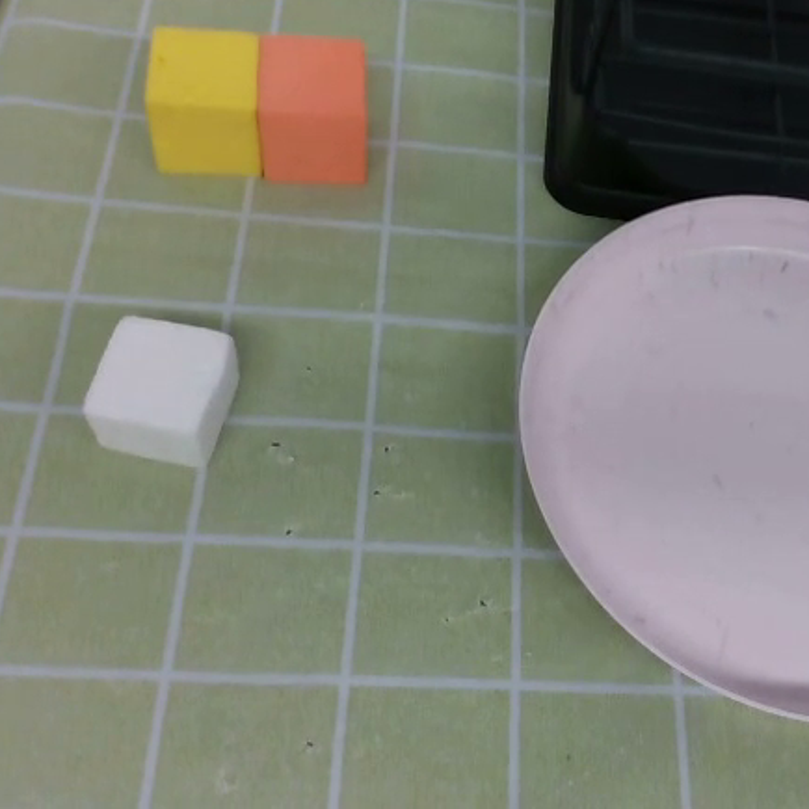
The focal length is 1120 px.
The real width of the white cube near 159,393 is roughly 4.0 cm.
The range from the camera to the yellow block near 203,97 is 38.2 cm.
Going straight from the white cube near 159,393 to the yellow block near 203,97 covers 11.1 cm.
